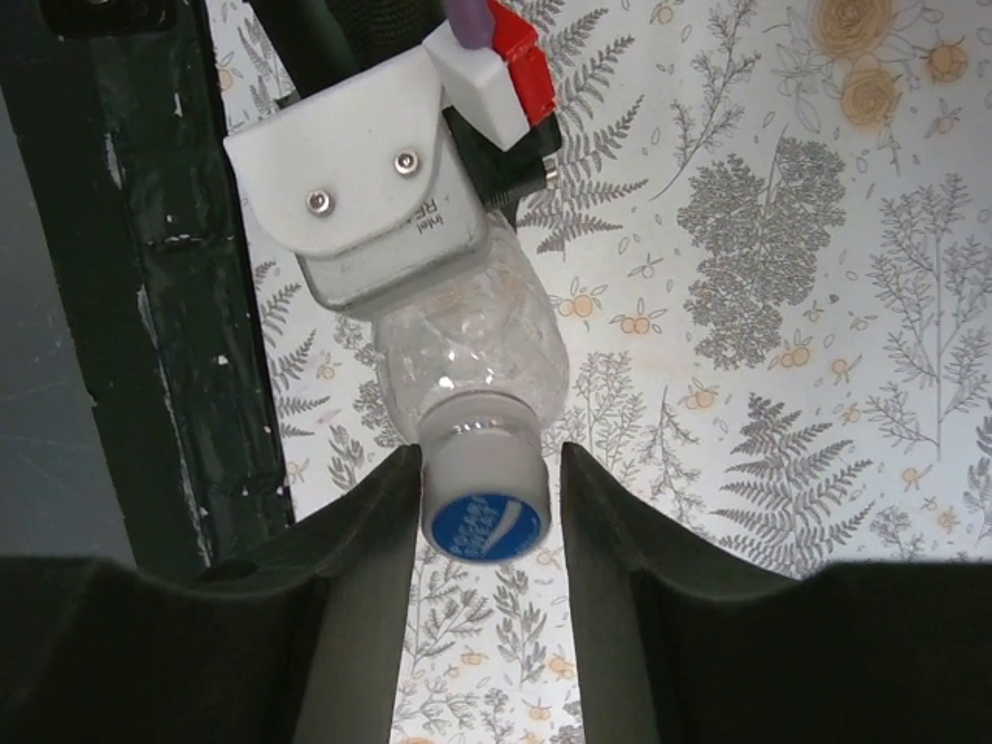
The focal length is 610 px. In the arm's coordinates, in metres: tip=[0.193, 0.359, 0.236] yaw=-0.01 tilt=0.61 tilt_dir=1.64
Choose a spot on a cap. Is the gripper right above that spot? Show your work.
Cap: at (487, 495)
Spot straight below the gripper: (490, 457)
Gap right in the picture ≈ 0.000 m
Gap up in the picture ≈ 0.001 m
Picture right, in the arm's axes = (cos(yaw), sin(yaw)) = (cos(-0.01), sin(-0.01)) = (1.000, -0.010)
Picture up, in the arm's axes = (-sin(yaw), cos(yaw)) = (0.010, 1.000)
Move = gap right · picture right + gap up · picture up = 0.000 · (1.000, -0.010) + 0.001 · (0.010, 1.000) = (0.000, 0.001) m
New position = tip + move = (0.193, 0.359) + (0.000, 0.001) = (0.193, 0.360) m
Length of the move = √(0.000² + 0.001²) = 0.001 m
Lined up (within 0.02 m)? 0.001 < 0.02, so yes
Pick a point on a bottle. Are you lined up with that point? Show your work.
Bottle: at (473, 357)
Spot straight below the gripper: (490, 457)
Gap right in the picture ≈ -0.005 m
Gap up in the picture ≈ 0.023 m
Picture right, in the arm's axes = (cos(yaw), sin(yaw)) = (cos(-0.01), sin(-0.01)) = (1.000, -0.010)
Picture up, in the arm's axes = (-sin(yaw), cos(yaw)) = (0.010, 1.000)
Move = gap right · picture right + gap up · picture up = -0.005 · (1.000, -0.010) + 0.023 · (0.010, 1.000) = (-0.005, 0.023) m
New position = tip + move = (0.193, 0.359) + (-0.005, 0.023) = (0.188, 0.382) m
Length of the move = √((-0.005)² + 0.023²) = 0.024 m
Lined up (within 0.02 m)? 0.024 ≥ 0.02, so no
